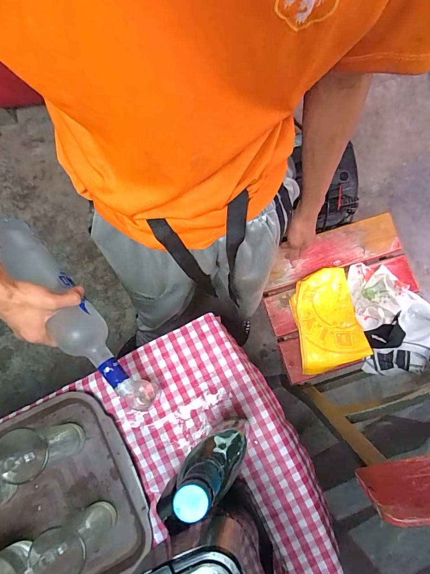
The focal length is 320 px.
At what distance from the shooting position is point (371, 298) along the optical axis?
30.84 inches

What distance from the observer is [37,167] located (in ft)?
5.026

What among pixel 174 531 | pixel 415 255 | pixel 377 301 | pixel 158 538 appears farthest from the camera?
pixel 415 255

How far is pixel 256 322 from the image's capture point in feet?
4.073

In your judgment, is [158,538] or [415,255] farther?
[415,255]

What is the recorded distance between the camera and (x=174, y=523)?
38.5 centimetres

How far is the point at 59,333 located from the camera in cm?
50.1

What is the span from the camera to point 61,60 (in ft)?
0.954

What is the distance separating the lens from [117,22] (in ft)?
0.802

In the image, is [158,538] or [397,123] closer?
[158,538]

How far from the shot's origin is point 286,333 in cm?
80.8

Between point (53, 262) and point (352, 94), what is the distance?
471mm

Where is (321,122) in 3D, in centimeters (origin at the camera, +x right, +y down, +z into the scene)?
(14.1, -20.2, 42.2)

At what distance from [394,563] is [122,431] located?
483 mm

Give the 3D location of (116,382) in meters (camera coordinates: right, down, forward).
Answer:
(-0.138, 0.147, 0.486)

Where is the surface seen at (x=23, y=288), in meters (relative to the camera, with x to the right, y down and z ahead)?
(-0.245, 0.010, 0.474)

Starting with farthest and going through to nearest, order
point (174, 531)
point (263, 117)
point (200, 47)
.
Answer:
1. point (174, 531)
2. point (263, 117)
3. point (200, 47)

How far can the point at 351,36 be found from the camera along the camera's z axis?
0.862 feet

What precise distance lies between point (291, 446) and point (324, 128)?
1.579 ft

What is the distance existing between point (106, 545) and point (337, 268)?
758mm

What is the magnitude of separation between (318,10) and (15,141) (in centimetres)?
163.4

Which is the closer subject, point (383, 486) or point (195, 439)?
point (383, 486)

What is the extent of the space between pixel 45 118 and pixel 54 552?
1.591m
